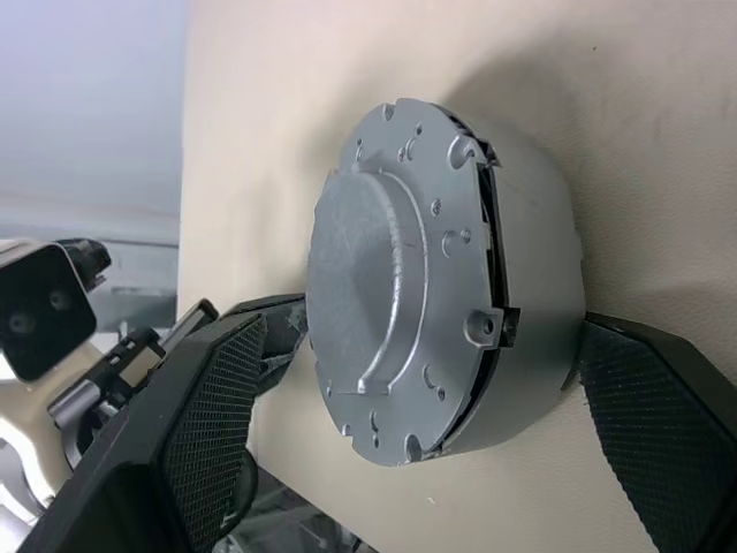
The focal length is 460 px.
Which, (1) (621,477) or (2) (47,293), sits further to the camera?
(2) (47,293)

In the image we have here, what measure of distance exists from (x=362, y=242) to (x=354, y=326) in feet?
0.067

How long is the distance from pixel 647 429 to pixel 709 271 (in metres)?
0.034

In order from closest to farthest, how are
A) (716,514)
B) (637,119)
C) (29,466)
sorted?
(716,514)
(637,119)
(29,466)

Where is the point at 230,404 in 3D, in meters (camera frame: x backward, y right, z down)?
(-0.078, -0.023, 0.022)

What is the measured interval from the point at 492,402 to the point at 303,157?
0.178 meters

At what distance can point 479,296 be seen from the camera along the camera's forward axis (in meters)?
0.077

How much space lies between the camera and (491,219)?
3.17 inches

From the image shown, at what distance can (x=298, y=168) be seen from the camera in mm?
237

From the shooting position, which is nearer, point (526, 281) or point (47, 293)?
point (526, 281)

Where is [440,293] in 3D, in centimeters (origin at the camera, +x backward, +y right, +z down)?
(-8.6, 1.5, 0.3)

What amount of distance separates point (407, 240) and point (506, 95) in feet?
0.202

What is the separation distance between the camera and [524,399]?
9.0cm

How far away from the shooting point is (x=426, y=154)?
9.2cm

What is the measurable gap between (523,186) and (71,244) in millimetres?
174

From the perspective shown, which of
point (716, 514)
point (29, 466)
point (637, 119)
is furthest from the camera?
point (29, 466)

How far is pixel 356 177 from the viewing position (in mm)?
107

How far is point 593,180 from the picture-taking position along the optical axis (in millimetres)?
101

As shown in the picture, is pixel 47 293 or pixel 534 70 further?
pixel 47 293

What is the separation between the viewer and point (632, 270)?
9.5 centimetres

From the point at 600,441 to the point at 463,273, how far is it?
0.135ft

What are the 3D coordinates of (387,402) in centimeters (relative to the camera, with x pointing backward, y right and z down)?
(-10.0, 0.5, 2.8)

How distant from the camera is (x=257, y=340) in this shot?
0.096 m
